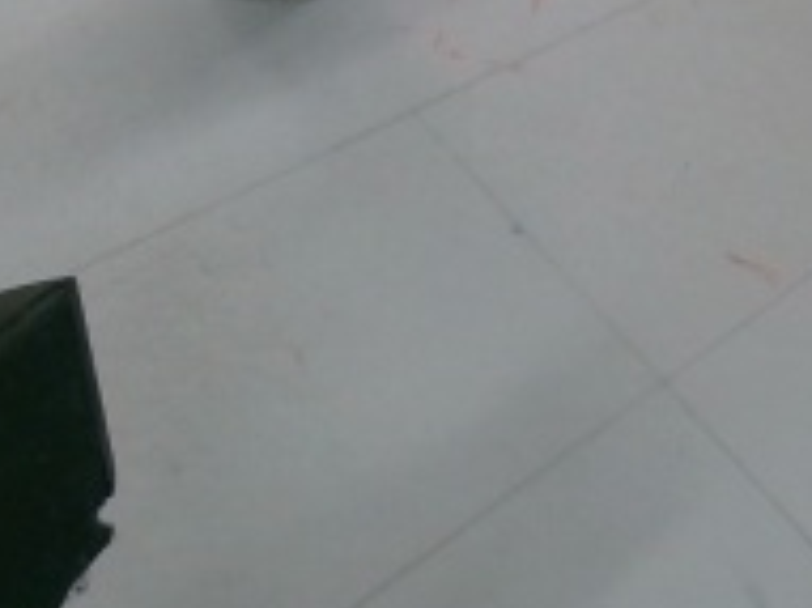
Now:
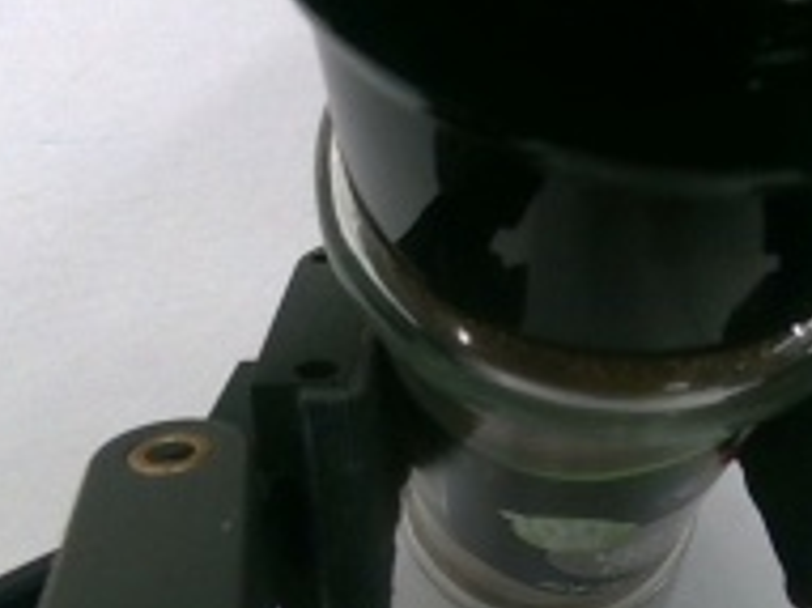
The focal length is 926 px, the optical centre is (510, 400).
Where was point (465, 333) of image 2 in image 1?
out of view
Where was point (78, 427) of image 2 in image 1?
out of view
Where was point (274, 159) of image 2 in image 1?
out of view
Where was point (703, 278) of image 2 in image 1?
moved
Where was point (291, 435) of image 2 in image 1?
on the gripper
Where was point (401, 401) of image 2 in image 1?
out of view
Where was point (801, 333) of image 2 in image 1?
out of view
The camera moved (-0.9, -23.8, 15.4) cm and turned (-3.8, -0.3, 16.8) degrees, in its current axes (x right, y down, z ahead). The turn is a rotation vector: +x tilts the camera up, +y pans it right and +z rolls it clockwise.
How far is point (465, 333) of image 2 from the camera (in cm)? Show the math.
Same point in image 1: out of view, so can't triangulate
Depth by eye ≈ 5.6 cm
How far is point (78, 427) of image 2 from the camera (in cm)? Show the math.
Same point in image 1: out of view, so can't triangulate
Depth by eye ≈ 13.9 cm
